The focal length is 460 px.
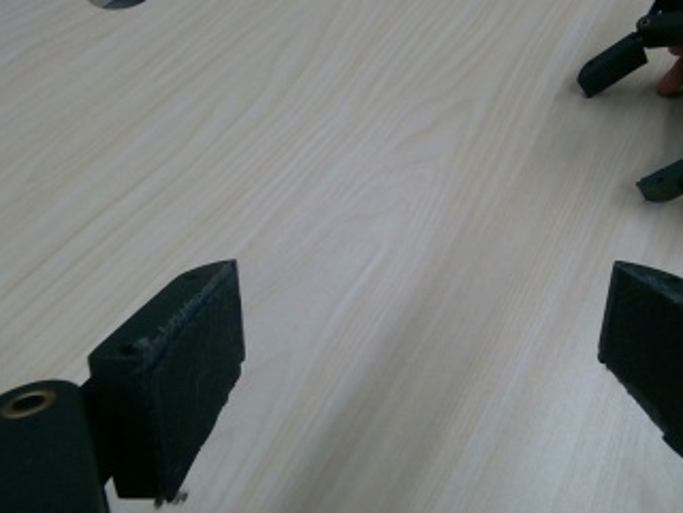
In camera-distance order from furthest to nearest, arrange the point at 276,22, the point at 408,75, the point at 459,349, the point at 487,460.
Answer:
the point at 276,22, the point at 408,75, the point at 459,349, the point at 487,460

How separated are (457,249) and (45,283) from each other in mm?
210

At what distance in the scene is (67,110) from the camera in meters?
0.306

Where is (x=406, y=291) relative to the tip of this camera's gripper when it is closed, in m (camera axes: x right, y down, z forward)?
(0.014, 0.010, 0.120)

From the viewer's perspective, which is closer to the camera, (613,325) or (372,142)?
(613,325)

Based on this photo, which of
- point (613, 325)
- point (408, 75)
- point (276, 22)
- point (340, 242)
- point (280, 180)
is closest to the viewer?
point (613, 325)

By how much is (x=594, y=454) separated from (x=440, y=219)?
0.444 feet

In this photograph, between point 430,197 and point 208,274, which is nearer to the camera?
point 208,274

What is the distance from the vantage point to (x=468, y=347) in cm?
21.7

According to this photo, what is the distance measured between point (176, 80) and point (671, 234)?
0.321 metres

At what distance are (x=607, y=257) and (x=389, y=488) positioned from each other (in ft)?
0.536

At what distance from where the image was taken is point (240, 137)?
289 mm

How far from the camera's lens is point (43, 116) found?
0.304 metres

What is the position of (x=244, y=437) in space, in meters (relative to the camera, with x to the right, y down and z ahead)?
(-0.041, 0.077, 0.202)

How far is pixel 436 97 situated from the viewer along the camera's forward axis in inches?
11.97

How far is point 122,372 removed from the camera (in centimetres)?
6.6

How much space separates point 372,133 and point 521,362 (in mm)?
161

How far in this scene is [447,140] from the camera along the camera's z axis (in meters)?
0.284

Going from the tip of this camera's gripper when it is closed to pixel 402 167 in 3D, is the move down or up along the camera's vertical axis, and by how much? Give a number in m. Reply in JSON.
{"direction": "up", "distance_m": 0.060}

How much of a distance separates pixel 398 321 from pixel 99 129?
0.219m

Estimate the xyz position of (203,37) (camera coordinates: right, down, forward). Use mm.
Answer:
(-97, -156, 339)

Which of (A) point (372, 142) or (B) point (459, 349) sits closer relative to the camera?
(B) point (459, 349)

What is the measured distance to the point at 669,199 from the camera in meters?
0.242

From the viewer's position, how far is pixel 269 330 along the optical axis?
0.739 ft

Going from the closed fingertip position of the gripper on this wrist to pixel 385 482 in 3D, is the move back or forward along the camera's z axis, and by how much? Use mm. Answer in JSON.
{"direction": "forward", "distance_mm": 78}

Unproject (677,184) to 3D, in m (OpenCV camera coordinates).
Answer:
(0.181, -0.039, 0.233)

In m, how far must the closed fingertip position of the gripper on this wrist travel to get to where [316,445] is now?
0.117
